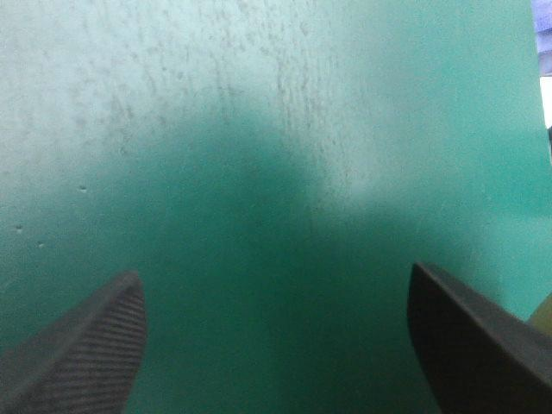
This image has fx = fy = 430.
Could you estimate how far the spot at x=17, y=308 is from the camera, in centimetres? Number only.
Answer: 17.5
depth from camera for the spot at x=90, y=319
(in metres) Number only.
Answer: 0.090
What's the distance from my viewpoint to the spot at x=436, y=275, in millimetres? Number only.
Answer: 106
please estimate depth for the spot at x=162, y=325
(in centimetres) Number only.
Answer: 21.5
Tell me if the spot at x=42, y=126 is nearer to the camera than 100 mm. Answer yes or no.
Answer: no
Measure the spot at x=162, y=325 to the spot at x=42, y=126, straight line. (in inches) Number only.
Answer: 4.3
